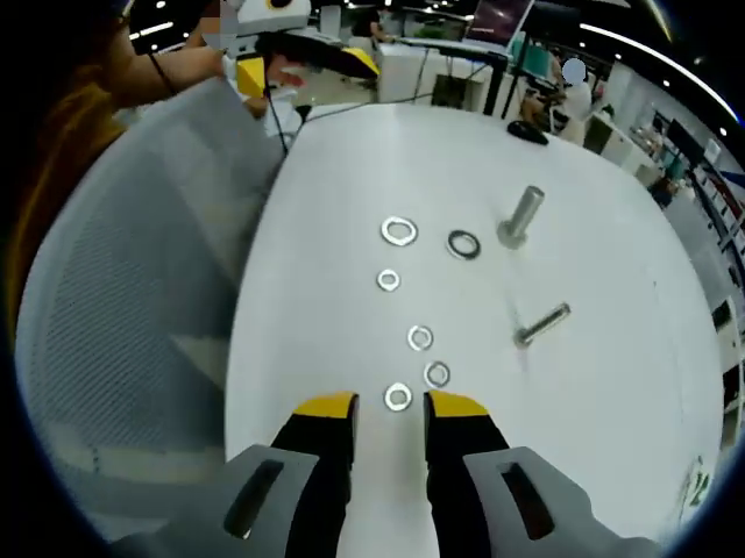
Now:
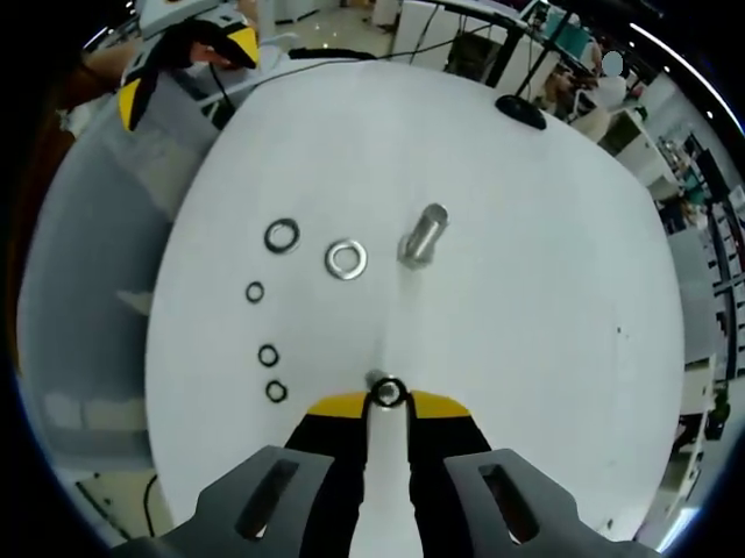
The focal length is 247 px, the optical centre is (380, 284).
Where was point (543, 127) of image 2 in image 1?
[546, 142]
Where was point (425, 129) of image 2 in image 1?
[471, 152]
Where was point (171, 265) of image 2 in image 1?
[262, 269]
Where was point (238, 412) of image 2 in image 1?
[390, 416]
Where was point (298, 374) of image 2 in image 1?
[456, 350]
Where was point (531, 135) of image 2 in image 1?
[539, 150]
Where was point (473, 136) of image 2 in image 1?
[504, 155]
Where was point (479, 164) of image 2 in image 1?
[518, 174]
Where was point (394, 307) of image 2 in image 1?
[512, 277]
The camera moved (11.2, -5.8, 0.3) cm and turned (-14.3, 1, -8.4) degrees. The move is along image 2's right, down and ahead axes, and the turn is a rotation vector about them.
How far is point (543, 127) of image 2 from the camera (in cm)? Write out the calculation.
Same point in image 1: (546, 142)
Lens distortion: too large to triangulate
Depth ≈ 31.1 cm
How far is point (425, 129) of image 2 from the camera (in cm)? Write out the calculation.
Same point in image 1: (471, 152)
Lens distortion: too large to triangulate
Depth ≈ 26.8 cm
